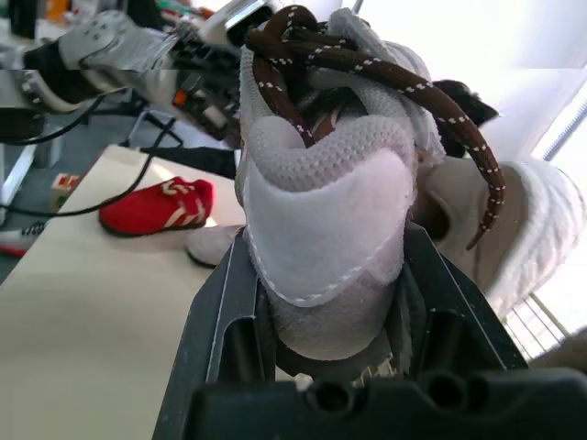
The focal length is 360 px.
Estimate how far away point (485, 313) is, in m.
0.063
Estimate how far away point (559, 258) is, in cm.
25.2
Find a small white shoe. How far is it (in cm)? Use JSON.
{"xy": [208, 243], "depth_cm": 49.0}
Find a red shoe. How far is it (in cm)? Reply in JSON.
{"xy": [174, 205], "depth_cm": 50.3}
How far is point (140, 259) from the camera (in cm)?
46.1
